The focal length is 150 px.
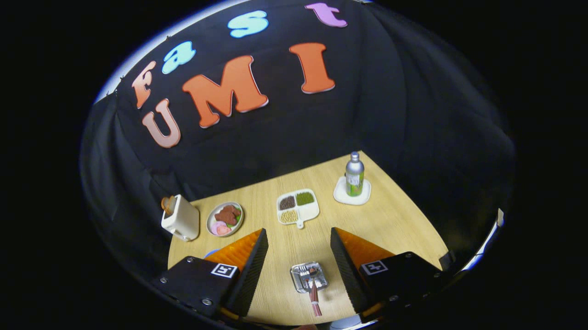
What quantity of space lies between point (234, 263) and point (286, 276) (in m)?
0.363

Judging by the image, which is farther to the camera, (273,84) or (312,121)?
(312,121)

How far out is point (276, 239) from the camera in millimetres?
448

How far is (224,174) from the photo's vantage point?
0.809 m

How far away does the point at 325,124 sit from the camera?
67.1 cm

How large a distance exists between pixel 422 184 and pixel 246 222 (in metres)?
0.882

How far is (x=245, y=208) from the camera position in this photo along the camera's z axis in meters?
0.618

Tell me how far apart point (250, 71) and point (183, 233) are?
82.6 centimetres

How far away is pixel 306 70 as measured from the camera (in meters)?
0.473

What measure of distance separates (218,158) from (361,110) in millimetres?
786

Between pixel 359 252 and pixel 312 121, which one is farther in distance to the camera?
pixel 312 121

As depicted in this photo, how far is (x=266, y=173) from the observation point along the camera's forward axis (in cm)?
84.1

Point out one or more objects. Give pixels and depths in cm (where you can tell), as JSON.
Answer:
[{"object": "wooden table", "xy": [395, 220], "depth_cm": 37.9}, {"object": "small shiny square plate", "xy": [296, 278]}, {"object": "silver bottle", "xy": [354, 174], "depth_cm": 42.7}, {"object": "white toaster", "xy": [181, 221], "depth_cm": 46.8}, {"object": "spoon", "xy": [313, 274]}, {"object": "white coaster", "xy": [351, 196], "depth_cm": 51.2}]

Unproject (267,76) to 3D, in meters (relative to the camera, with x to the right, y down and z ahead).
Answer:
(-0.119, -0.429, 0.473)

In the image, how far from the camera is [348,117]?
0.654 metres

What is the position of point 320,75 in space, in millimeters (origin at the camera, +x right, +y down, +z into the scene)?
(96, -452, 494)

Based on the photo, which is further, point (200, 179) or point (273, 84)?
point (200, 179)

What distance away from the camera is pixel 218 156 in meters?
0.719
